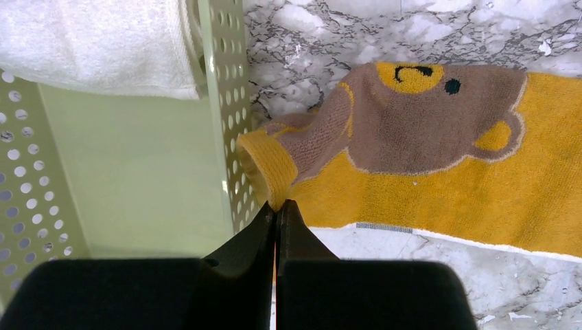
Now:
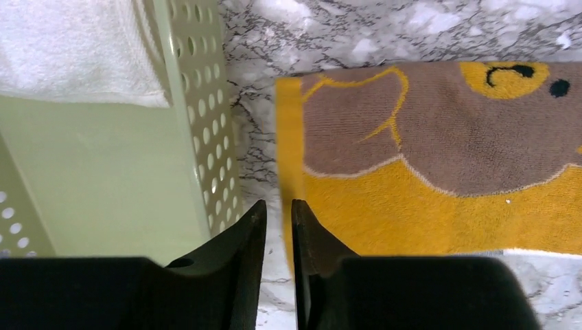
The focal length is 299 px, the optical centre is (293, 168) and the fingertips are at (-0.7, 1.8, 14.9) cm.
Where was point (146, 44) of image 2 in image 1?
[186, 43]
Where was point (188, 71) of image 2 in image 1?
[219, 65]
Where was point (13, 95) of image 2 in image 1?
[69, 88]
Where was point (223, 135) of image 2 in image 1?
[243, 126]
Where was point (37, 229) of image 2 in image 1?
[75, 225]
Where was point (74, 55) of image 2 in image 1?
[127, 51]
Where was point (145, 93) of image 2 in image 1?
[180, 86]
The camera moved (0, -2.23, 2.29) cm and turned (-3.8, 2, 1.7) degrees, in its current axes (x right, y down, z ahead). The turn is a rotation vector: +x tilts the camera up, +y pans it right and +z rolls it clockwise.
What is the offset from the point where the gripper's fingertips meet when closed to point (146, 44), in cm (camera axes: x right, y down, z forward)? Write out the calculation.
Same point in image 1: (186, 43)
Lens distortion: small
Without the rotation = (186, 43) rotated by (3.8, -2, -1.7) degrees = (166, 21)
Disparity in y = 21 − 44 = -23 px
Pixels from centre = 21 − 168 = -147 px
Depth = (focal length × move down − pixels from centre × move ahead) ÷ disparity = (299 × (-2.23) − (-147) × 2.29) ÷ (-23) = (-666.77 − (-336.63)) ÷ (-23) = -330.14 ÷ (-23) = 14.4 cm
Right of the camera = (x − centre x) × depth ÷ focal length = (146 − 293) × 14.4 ÷ 299 = -7.1 cm
Down from the camera = (y − centre y) × depth ÷ focal length = (44 − 168) × 14.4 ÷ 299 = -6.0 cm
From the fingertips = (right, down, depth) − fingertips = (-7.1, -6.0, 14.4) − (-0.7, 1.8, 14.9) = (-6.4, -7.8, -0.5) cm
Between the fingers? no
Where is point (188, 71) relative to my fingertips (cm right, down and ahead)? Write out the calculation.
Same point in image 1: (219, 65)
Lens distortion: small
Without the rotation = (219, 65) rotated by (3.8, -2, -1.7) degrees = (202, 44)
Disparity in y = 44 − 71 = -27 px
Pixels from centre = 44 − 168 = -124 px
Depth = (focal length × move down − pixels from centre × move ahead) ÷ disparity = (299 × (-2.23) − (-124) × 2.29) ÷ (-27) = (-666.77 − (-283.96)) ÷ (-27) = -382.81 ÷ (-27) = 14.2 cm
Right of the camera = (x − centre x) × depth ÷ focal length = (188 − 293) × 14.2 ÷ 299 = -5.0 cm
Down from the camera = (y − centre y) × depth ÷ focal length = (71 − 168) × 14.2 ÷ 299 = -4.6 cm
From the fingertips = (right, down, depth) − fingertips = (-5.0, -4.6, 14.2) − (-0.7, 1.8, 14.9) = (-4.3, -6.4, -0.7) cm
Between the fingers? no
